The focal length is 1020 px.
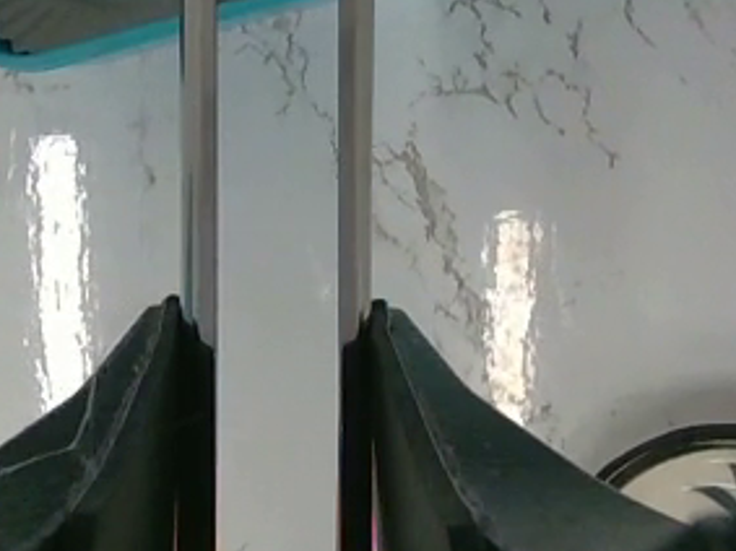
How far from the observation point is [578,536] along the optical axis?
73mm

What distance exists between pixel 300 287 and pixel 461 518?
0.21m

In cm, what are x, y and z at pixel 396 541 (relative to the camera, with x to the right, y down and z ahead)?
(0.3, 2.9, 11.3)

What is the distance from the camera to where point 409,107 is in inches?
10.91

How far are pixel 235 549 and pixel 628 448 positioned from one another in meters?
0.12

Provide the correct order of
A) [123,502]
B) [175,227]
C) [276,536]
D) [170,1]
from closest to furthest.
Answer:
1. [123,502]
2. [170,1]
3. [175,227]
4. [276,536]

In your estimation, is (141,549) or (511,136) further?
(511,136)

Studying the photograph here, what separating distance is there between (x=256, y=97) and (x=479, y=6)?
2.56 inches

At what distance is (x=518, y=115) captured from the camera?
10.94 inches

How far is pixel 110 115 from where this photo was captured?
0.908 feet

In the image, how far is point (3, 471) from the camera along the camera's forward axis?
88mm

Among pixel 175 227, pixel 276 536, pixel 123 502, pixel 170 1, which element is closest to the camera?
pixel 123 502

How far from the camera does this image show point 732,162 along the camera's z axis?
11.08 inches

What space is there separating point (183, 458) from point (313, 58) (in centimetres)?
16.9

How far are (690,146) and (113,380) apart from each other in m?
0.21

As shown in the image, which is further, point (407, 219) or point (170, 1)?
point (407, 219)

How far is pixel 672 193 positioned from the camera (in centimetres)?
28.3

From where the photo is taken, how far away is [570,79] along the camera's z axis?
0.28 m

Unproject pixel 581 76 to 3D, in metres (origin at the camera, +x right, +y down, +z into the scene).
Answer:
(0.057, -0.054, 0.276)

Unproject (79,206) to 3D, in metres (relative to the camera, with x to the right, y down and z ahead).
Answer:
(-0.082, -0.020, 0.283)

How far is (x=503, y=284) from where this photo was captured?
0.948 ft

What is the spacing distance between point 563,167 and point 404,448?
0.19 m

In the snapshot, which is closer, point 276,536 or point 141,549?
point 141,549
